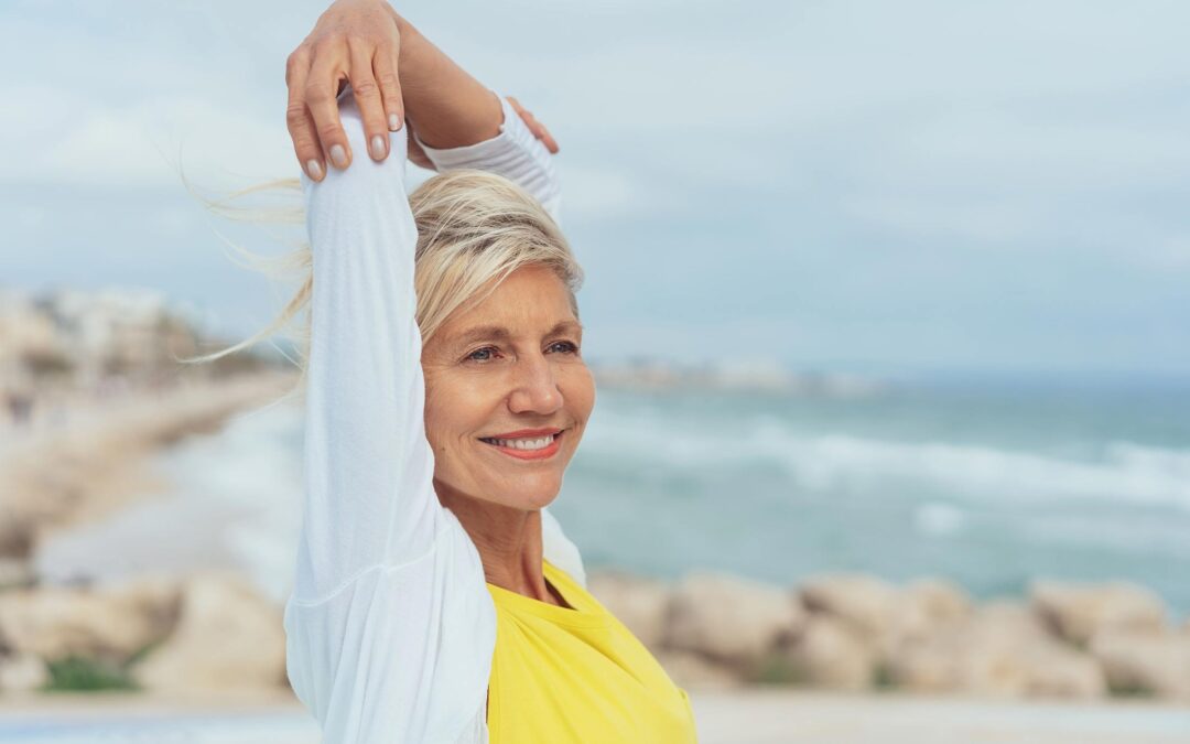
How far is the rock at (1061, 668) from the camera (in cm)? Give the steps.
Edges: (1028, 671), (1105, 676)
Actual span ≈ 37.0 cm
Span in pixels = √((1105 − 1028)² + (676 − 671)²) = 77 px
Focal length ≈ 1160 px
Depth = focal length × actual span / span in pixels = 1160 × 37.0 / 77 = 557.4 cm
